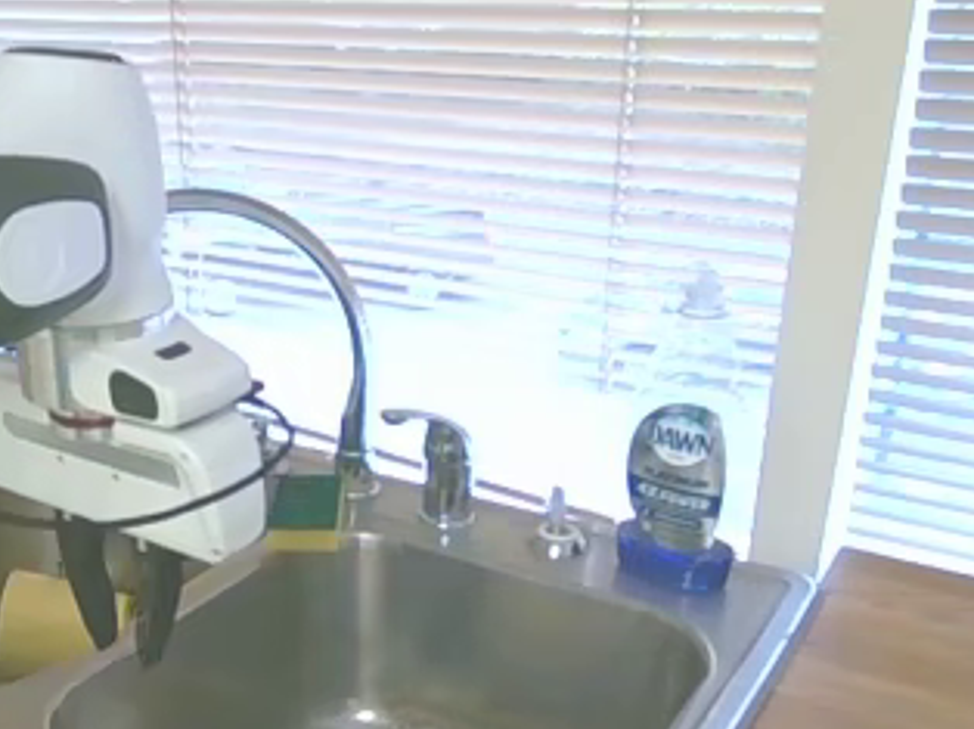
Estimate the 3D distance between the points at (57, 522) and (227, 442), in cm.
15.7
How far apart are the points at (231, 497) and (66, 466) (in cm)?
11.8
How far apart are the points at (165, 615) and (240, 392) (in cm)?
14.8
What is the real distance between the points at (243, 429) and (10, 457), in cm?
16.8
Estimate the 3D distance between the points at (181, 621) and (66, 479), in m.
0.107
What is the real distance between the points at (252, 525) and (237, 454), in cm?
4.2
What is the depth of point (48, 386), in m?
0.637
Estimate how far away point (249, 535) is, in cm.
64.9
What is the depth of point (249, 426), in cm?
64.2
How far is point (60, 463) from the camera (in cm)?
69.7
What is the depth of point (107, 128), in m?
0.581
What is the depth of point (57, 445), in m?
0.695
